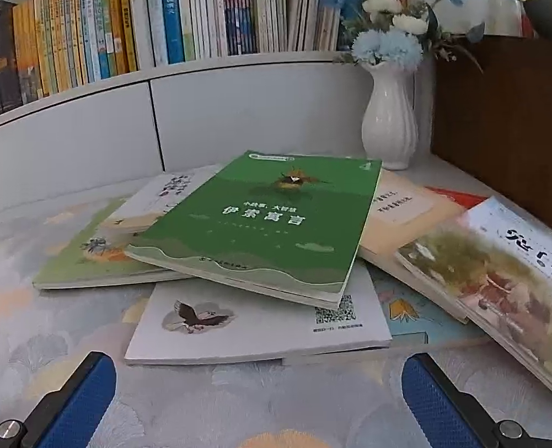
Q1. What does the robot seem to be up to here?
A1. It seems to be getting ready to pick up or tidy the pile of books.

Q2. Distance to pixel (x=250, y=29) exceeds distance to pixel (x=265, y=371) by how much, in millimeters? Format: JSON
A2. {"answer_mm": 381}

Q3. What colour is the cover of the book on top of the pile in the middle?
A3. Green.

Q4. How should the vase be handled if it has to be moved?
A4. Gently, keeping it upright.

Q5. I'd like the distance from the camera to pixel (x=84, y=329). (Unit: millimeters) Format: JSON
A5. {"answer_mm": 216}

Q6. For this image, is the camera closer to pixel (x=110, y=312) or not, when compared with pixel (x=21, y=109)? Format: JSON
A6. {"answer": true}

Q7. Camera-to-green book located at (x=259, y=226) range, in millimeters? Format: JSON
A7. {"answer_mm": 264}

